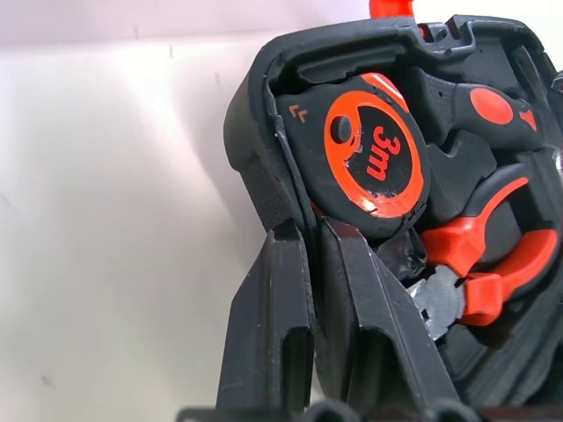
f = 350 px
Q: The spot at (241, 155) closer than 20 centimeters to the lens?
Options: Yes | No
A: Yes
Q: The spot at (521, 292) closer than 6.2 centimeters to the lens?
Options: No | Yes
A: No
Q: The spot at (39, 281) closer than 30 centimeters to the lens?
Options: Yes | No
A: Yes
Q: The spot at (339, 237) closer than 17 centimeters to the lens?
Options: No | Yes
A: Yes
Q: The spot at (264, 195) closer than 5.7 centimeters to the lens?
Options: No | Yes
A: No
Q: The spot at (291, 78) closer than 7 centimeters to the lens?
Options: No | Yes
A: No
